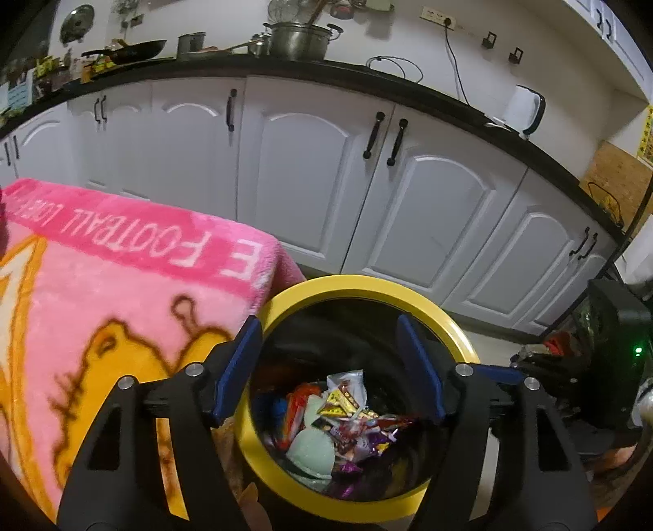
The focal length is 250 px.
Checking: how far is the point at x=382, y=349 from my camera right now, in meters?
Along the camera's viewing axis, the point at x=382, y=349 is 0.35 m out.
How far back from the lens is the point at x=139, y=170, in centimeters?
Looking through the camera, the point at x=139, y=170 is about 78 cm away.
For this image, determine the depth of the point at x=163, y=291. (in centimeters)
The point at x=163, y=291 has a depth from the camera of 18 cm.
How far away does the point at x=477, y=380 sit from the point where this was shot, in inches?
The estimated depth of the point at x=477, y=380 from the camera is 3 in.
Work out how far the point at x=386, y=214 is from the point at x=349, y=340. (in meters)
The distance separating the point at x=386, y=214 and the point at x=349, y=340 is roughly 0.43 m.
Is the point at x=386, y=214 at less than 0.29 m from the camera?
nope
